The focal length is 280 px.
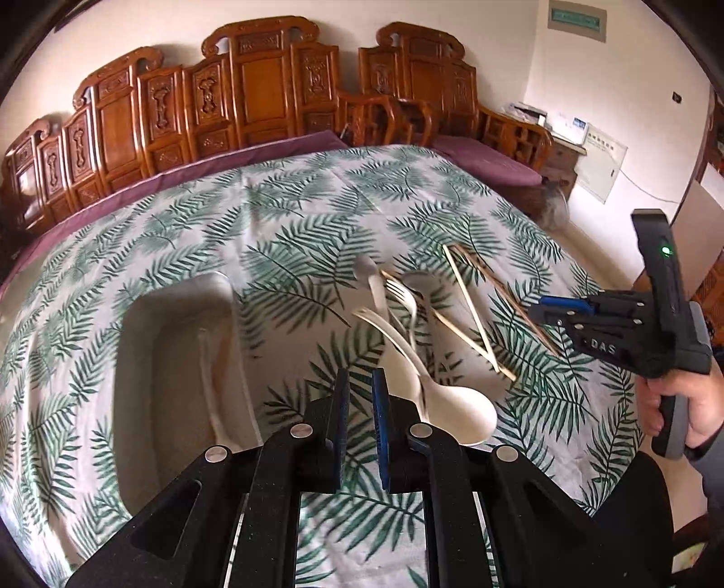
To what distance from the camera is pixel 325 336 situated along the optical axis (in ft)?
0.865

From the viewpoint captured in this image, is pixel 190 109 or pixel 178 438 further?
pixel 190 109

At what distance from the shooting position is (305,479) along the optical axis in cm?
6.5

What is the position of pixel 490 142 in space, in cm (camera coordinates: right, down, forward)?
(71.2, -91.8, 122.3)

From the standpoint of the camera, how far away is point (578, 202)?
4.239 ft

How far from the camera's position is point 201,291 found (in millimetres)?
239

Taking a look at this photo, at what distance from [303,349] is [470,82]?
1.707 meters

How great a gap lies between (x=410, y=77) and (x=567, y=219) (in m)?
1.298

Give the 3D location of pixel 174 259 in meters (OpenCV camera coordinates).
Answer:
(-0.268, -0.070, 0.330)

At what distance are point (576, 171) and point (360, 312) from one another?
6.110 ft

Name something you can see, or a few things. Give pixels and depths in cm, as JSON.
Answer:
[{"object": "gray tray", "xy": [172, 326], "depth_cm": 24.8}, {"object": "cream spoons", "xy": [453, 407], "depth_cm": 21.1}, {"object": "chairs", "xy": [254, 91], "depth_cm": 86.2}]

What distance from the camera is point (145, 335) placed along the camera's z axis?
22.3cm

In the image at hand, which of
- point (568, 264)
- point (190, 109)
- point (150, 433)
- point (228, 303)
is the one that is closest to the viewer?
point (150, 433)

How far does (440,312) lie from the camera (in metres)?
0.290

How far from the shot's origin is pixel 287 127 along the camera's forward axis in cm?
102.2

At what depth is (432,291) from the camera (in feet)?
1.014

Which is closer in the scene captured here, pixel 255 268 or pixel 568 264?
pixel 255 268

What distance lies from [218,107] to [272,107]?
24.4 centimetres
